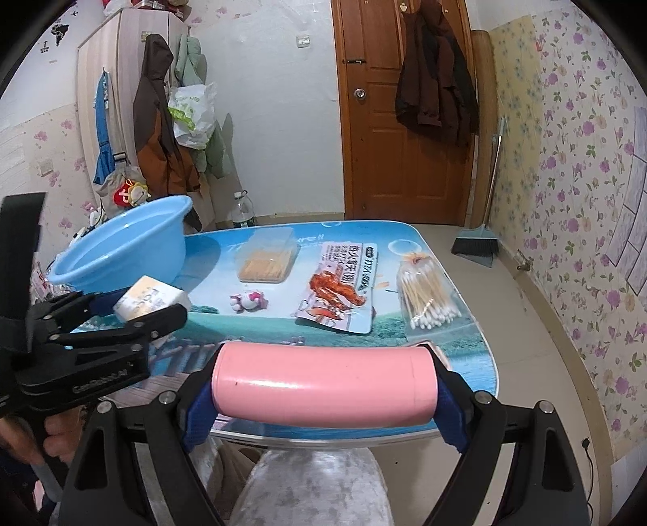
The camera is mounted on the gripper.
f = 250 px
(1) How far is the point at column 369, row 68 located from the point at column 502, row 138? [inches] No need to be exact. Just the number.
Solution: 35
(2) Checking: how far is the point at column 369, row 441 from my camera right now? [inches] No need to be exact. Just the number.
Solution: 5
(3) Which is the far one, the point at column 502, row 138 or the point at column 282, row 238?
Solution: point at column 502, row 138
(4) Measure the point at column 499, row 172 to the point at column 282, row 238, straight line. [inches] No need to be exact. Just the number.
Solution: 60
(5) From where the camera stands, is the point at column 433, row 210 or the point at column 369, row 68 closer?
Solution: point at column 369, row 68
